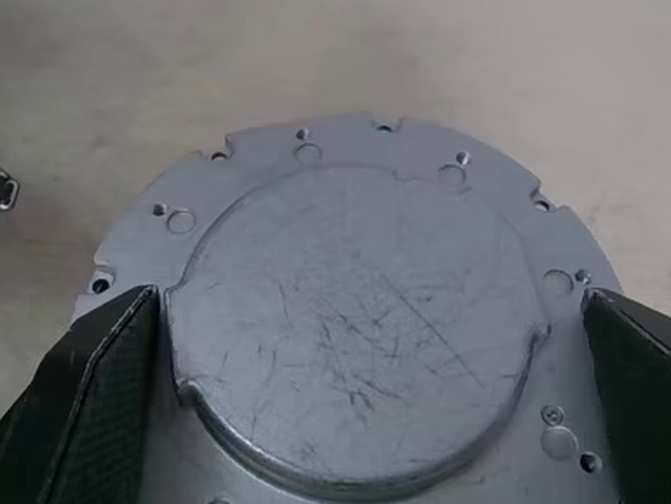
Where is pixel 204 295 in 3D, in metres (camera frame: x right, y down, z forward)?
(-0.019, 0.006, 0.099)

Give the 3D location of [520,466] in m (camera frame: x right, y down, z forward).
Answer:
(0.023, 0.027, 0.090)

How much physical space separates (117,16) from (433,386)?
0.177 meters

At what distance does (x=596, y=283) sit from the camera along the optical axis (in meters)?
0.108

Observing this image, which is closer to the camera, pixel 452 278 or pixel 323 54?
pixel 452 278

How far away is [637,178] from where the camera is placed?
0.193 meters

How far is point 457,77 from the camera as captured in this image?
0.210 meters

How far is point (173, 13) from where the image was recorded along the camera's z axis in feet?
0.718

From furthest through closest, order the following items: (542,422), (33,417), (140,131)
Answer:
(140,131), (542,422), (33,417)

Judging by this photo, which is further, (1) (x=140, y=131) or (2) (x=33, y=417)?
(1) (x=140, y=131)

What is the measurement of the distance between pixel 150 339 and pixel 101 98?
124mm

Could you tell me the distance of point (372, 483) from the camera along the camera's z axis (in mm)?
85

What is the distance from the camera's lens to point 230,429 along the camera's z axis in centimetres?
8.8

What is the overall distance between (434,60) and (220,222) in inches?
5.06

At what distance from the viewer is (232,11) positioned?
0.220 m

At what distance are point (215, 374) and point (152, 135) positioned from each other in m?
0.116

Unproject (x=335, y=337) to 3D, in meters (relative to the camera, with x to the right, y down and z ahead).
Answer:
(0.000, 0.012, 0.096)

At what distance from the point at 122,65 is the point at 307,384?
14.8cm

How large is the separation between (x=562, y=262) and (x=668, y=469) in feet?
0.123

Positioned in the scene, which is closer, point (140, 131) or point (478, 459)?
point (478, 459)

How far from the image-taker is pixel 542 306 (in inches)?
4.10

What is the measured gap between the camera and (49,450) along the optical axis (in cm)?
6.6

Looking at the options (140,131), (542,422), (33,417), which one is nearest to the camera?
(33,417)
